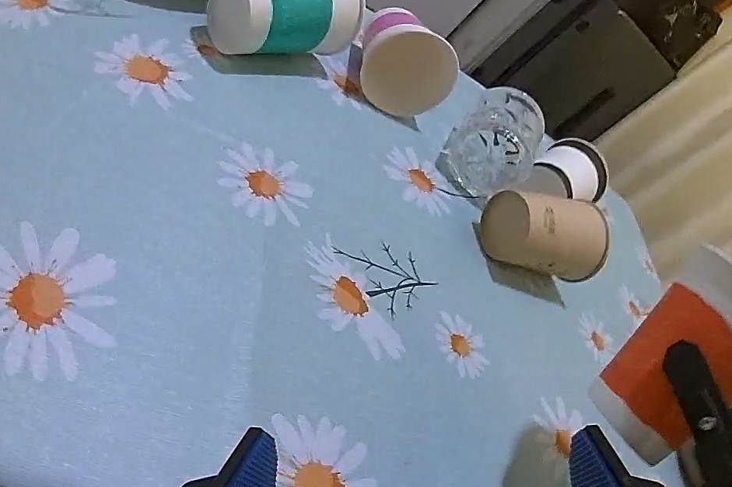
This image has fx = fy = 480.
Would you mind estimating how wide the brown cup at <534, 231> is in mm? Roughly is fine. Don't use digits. fifty-seven millimetres
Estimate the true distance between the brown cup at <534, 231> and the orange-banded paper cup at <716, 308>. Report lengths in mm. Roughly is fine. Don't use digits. one hundred fifty-eight millimetres
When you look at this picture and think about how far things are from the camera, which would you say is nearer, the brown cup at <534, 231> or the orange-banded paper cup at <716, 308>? the orange-banded paper cup
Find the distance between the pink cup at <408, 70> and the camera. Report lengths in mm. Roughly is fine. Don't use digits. three hundred thirty millimetres
